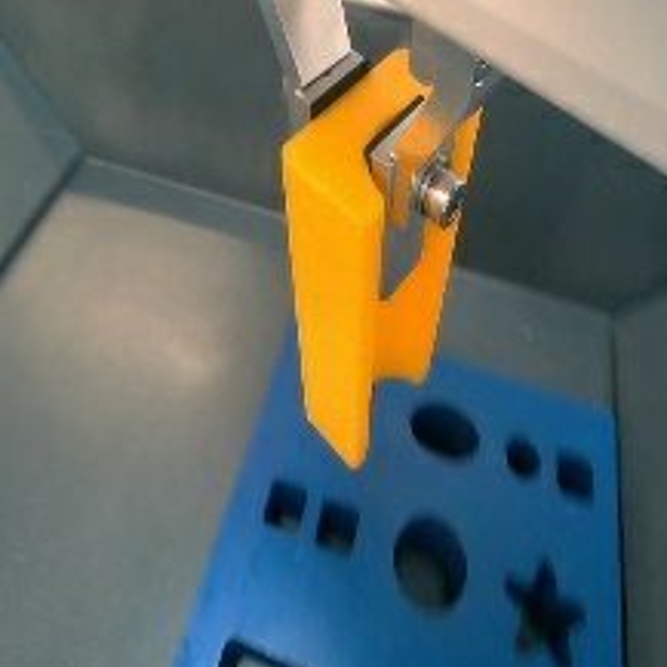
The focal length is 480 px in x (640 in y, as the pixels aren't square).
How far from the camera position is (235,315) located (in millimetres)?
415

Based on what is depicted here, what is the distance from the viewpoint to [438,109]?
102 millimetres

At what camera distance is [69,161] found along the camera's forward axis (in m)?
0.494

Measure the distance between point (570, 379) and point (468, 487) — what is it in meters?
0.152

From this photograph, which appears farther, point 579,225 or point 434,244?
point 579,225

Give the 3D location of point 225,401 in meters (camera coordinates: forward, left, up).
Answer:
(0.377, 0.084, -0.040)

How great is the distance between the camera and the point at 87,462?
13.84 inches

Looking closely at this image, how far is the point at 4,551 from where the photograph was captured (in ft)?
1.056

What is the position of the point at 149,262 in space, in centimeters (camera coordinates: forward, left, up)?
(43.9, 16.9, 4.9)

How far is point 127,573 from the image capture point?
1.041ft

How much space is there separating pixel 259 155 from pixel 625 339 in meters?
0.340

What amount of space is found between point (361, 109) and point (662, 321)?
358 millimetres

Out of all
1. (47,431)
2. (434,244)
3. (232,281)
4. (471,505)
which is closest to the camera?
(434,244)

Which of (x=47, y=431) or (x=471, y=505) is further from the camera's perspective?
(x=47, y=431)

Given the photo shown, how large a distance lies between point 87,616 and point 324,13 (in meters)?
0.312

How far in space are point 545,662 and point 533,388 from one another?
0.427 ft

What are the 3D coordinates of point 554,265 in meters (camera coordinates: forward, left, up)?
(0.413, -0.191, 0.044)

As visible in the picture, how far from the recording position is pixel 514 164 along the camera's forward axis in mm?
382

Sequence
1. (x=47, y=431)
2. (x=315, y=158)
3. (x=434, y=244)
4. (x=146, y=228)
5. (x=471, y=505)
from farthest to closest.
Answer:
(x=146, y=228), (x=47, y=431), (x=471, y=505), (x=434, y=244), (x=315, y=158)

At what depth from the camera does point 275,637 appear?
10.08 inches

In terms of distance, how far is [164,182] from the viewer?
489 millimetres

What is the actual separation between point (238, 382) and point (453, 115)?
1.014 feet
